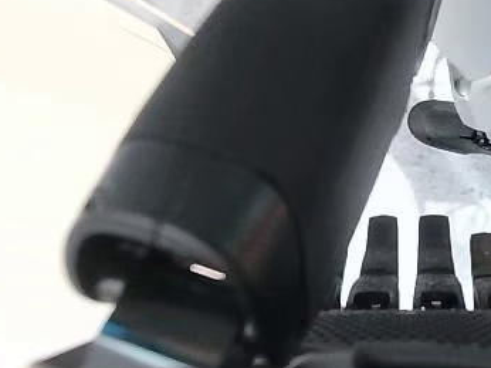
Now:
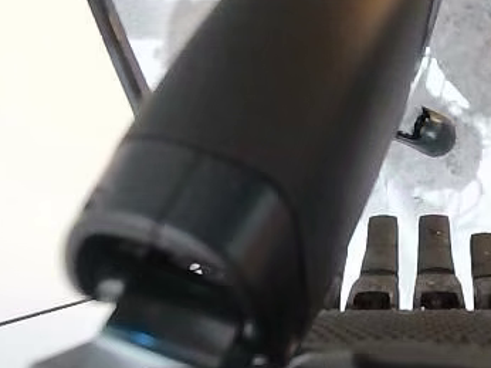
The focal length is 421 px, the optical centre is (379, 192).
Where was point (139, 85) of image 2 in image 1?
hidden
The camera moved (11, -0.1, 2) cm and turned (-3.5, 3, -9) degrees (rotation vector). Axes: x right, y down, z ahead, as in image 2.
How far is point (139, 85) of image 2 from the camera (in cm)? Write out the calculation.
In image 1: hidden, so can't triangulate
Depth ~ 60.6 cm
